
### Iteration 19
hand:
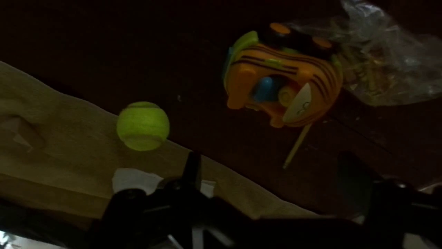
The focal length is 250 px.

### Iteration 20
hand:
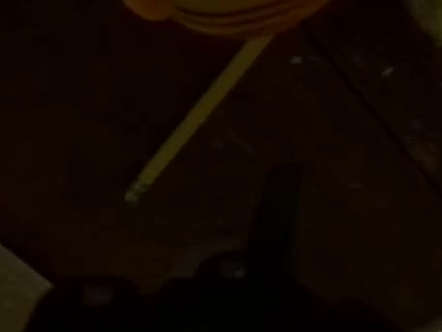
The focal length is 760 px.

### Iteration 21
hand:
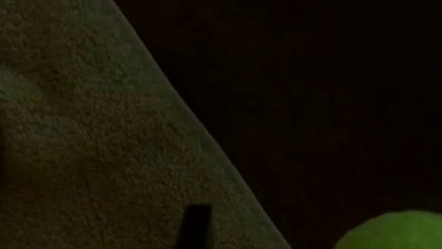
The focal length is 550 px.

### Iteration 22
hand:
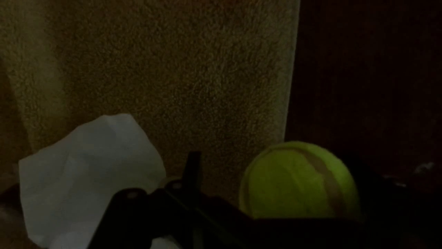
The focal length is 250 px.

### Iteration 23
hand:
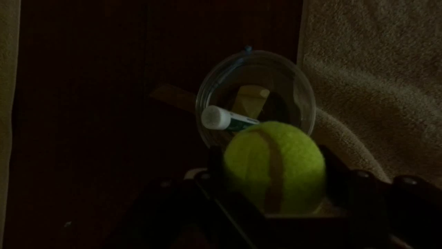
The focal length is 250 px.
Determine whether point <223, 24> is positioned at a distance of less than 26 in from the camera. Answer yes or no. Yes.
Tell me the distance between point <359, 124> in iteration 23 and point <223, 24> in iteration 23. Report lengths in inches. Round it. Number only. 8
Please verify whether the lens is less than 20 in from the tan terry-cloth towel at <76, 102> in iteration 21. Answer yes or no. Yes.
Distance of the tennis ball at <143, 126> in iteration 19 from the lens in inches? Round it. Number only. 11
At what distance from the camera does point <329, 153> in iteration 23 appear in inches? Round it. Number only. 6
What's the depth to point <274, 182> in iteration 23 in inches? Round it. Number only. 5
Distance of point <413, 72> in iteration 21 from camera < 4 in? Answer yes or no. No.
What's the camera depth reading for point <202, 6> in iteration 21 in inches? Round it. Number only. 9
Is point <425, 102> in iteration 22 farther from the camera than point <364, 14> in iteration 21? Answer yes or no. No.
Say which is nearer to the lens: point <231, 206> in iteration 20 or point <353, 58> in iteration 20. point <353, 58> in iteration 20
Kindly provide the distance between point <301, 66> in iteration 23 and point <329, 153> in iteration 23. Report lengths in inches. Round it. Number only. 7
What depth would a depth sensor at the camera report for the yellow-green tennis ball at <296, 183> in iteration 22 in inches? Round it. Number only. 5
